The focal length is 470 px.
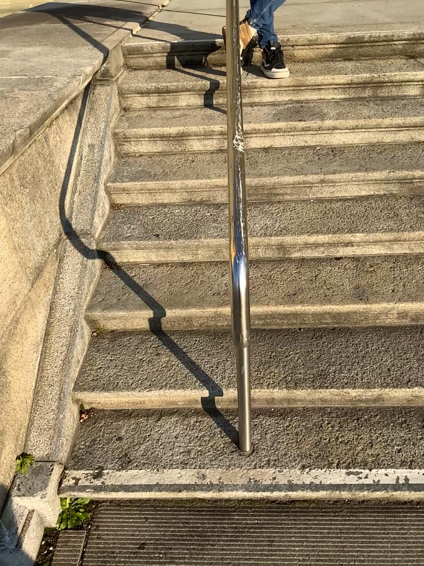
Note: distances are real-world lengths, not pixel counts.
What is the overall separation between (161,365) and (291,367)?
49cm

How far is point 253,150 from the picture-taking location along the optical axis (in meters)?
2.31

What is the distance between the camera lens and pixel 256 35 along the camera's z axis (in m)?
2.44

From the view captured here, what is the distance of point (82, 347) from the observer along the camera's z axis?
1838 millimetres

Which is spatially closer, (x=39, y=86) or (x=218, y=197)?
(x=39, y=86)

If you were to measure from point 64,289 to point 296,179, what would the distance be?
1159mm

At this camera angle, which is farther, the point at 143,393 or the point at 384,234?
the point at 384,234

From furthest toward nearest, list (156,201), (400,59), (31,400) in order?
(400,59)
(156,201)
(31,400)

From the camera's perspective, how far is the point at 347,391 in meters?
1.69

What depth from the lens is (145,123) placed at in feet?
8.06

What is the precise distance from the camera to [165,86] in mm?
2559

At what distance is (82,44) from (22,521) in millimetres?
2257

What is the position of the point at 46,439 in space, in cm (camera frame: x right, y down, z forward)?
(-56, 56, 160)

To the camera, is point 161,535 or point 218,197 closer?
point 161,535

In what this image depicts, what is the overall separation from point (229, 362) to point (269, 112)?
4.55 feet

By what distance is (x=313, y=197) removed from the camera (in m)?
2.18

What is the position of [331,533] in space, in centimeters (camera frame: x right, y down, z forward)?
(39, 82, 150)

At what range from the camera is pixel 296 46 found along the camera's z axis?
2.83 m

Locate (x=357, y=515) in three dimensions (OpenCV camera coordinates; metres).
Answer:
(0.48, 0.78, 1.54)

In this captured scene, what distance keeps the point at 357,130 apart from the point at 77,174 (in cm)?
139

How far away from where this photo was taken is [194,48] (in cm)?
276

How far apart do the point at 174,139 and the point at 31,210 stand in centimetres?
99

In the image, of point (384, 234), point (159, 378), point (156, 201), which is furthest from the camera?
point (156, 201)
